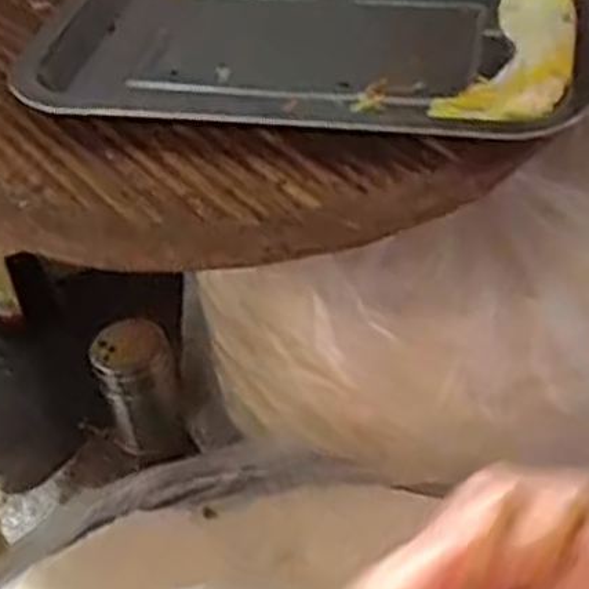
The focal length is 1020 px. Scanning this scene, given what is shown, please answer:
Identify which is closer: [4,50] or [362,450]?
[4,50]

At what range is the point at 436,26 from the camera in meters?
0.502

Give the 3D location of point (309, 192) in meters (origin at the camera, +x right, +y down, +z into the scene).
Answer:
(0.006, -0.041, 0.412)

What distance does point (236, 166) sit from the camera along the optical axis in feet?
1.406

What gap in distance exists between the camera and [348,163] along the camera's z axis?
0.423 m

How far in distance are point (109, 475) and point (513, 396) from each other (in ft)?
1.044

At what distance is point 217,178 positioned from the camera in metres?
0.424

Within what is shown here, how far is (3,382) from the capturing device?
83.6 centimetres

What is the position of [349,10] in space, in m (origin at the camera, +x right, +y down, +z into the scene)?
(0.028, -0.146, 0.518)

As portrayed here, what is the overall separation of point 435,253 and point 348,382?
0.303 ft

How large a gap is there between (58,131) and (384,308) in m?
0.197

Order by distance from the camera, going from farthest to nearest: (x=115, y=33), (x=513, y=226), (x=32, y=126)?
1. (x=513, y=226)
2. (x=115, y=33)
3. (x=32, y=126)

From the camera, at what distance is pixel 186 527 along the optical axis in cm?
61.2

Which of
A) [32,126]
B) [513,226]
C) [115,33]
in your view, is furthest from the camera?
[513,226]

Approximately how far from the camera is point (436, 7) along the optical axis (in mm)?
505

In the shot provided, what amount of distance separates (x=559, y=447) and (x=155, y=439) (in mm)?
293

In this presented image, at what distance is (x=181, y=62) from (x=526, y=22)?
0.549ft

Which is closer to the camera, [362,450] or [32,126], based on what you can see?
[32,126]

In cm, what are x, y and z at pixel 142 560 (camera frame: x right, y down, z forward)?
(-8.3, 14.6, 57.8)

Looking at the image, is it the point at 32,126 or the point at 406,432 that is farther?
the point at 406,432

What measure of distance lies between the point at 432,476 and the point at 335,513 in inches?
2.38

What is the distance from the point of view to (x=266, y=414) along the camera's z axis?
65.9 cm

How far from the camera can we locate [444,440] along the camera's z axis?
582 mm
